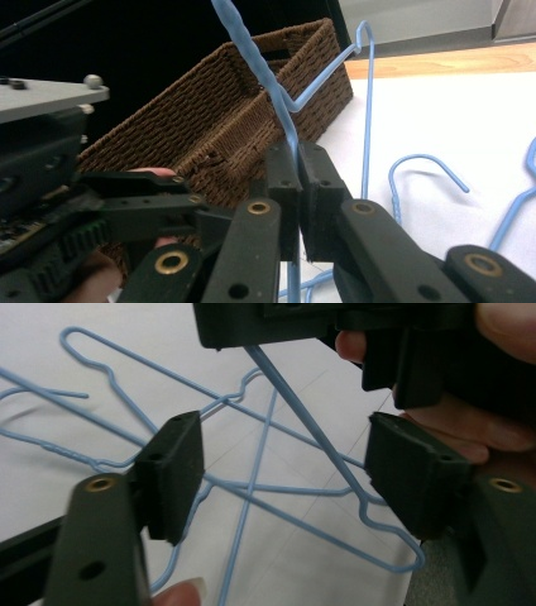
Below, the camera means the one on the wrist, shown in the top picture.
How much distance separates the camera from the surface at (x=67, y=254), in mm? 111 millimetres
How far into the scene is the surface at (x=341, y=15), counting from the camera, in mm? 1683 millimetres
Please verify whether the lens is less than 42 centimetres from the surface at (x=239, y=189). Yes
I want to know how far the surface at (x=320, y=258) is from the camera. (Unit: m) 0.079 metres
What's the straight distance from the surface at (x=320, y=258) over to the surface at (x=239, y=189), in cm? 23.9 centimetres
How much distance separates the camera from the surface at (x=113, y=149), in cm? 44.0 centimetres
